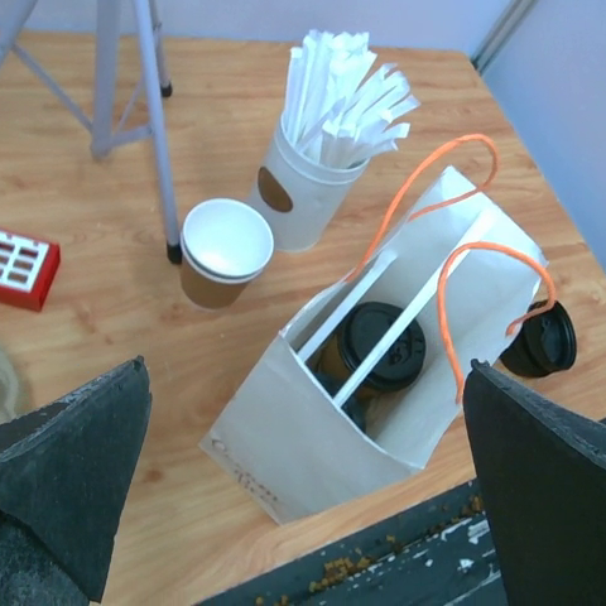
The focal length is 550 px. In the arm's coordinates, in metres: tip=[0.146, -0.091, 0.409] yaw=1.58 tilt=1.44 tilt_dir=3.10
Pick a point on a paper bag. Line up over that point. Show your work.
Paper bag: pixel (284, 441)
Going straight down, the gripper lands at: (155, 548)
Offset right in the image: about 0.066 m
Offset up in the image: about 0.055 m
Image right, in the arm's axes = (cos(yaw), sin(yaw)) = (cos(1.58), sin(1.58)) = (-0.009, 1.000)
Image up, in the arm's axes = (-sin(yaw), cos(yaw)) = (-1.000, -0.009)
Move = offset right * image right + offset up * image up = 0.066 * (-0.009, 1.000) + 0.055 * (-1.000, -0.009) = (-0.056, 0.066) m
New position = tip + move = (0.146, -0.091) + (-0.056, 0.066) = (0.090, -0.025) m
Distance to move = sqrt((-0.056)^2 + 0.066^2) = 0.087 m
Lined up before moving (within 0.02 m)? 0.087 >= 0.02, so no
